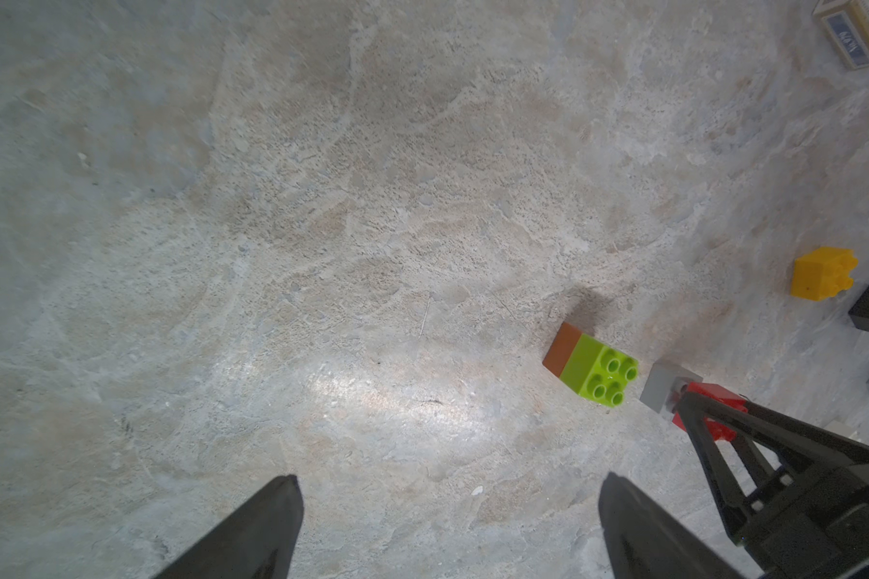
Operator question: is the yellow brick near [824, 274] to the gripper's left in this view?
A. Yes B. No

B. No

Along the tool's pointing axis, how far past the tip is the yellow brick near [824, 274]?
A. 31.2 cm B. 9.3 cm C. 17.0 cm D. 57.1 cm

C. 17.0 cm

